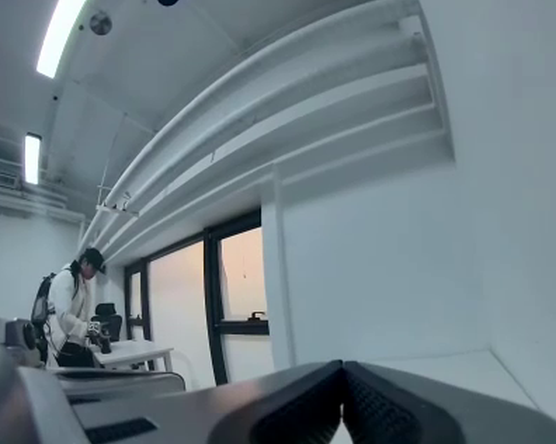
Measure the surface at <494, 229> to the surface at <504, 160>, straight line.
9.3 inches
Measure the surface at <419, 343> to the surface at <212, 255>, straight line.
72.5 inches
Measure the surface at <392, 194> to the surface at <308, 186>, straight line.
18.8 inches
